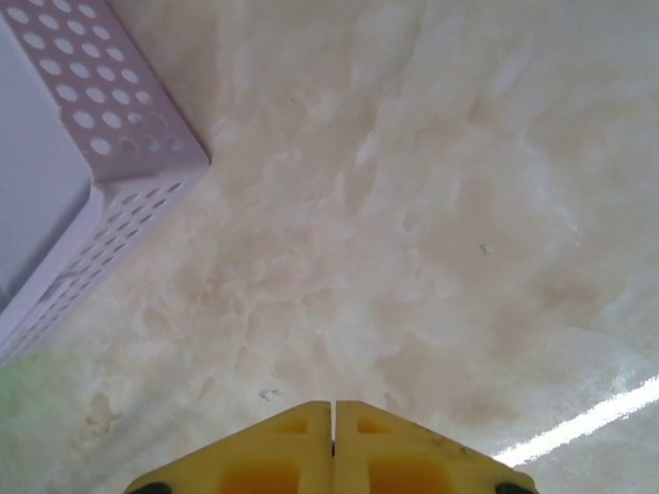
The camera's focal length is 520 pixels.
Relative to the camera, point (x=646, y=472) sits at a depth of 21.4 centimeters.
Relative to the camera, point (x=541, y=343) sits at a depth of 22.2 centimeters.
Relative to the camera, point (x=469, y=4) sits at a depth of 20.3 centimeters.
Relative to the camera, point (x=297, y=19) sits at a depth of 23.9 centimeters.
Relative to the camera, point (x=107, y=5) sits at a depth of 28.4 centimeters.
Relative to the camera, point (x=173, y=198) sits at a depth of 28.3 centimeters.
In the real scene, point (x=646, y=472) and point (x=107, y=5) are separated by 34.9 centimeters, point to point.
